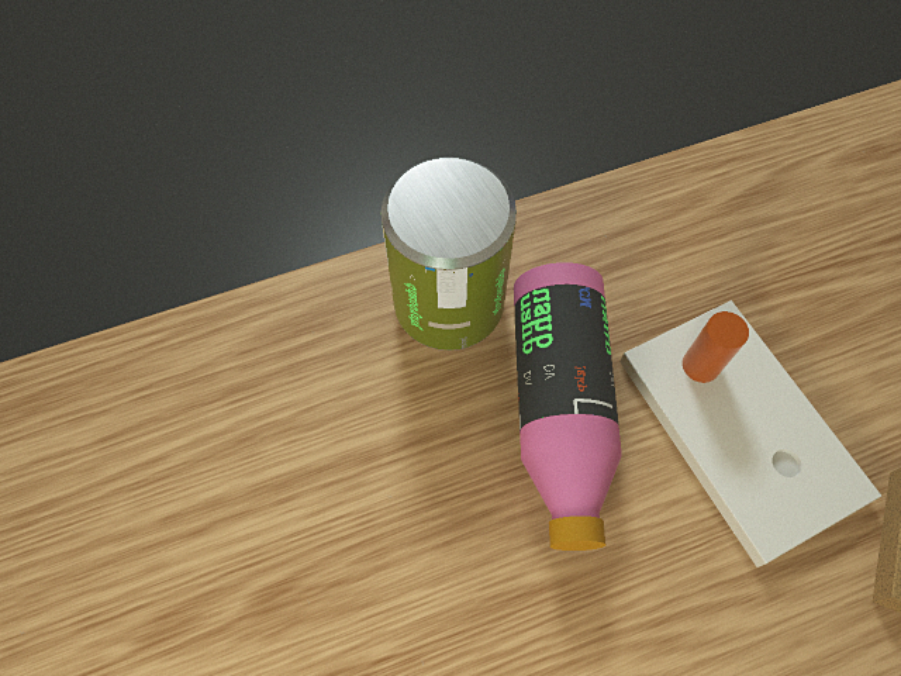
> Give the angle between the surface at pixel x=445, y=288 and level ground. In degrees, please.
90
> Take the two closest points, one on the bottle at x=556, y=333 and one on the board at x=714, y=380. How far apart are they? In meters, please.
0.015
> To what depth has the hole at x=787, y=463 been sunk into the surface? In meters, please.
0.005
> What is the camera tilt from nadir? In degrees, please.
26
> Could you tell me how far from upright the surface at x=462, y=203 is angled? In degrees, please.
90
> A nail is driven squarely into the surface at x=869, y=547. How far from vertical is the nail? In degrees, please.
0
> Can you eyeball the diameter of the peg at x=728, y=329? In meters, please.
0.024
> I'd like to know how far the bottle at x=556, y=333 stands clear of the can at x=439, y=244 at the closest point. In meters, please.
0.004
